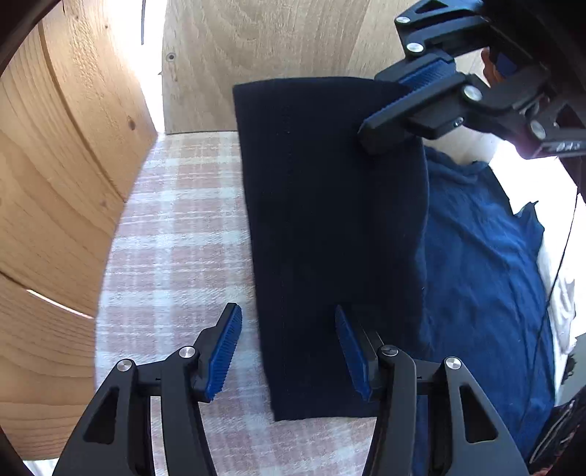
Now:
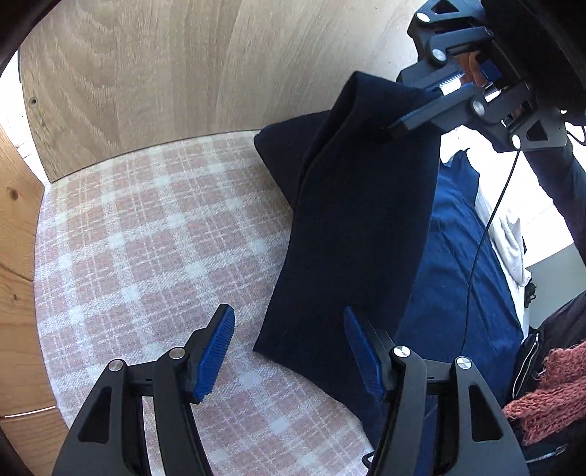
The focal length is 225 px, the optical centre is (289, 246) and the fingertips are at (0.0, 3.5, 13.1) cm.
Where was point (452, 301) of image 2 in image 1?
[506, 339]
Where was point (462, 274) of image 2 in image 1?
[518, 317]
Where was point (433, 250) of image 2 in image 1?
[496, 286]
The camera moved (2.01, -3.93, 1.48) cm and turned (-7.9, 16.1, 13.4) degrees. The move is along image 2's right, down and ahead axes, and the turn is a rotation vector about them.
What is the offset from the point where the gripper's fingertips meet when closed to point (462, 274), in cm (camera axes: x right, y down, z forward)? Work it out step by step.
Match in image 1: (518, 317)
Lens distortion: too large to triangulate
Depth by eye ≈ 24.6 cm
Right of the camera ≈ 24.3 cm
Down from the camera ≈ 3.8 cm
From the fingertips = (right, down, depth) - fingertips = (24.3, 3.8, 24.6) - (0.0, 3.5, 13.1) = (24.3, 0.3, 11.5) cm
Between the fingers? no
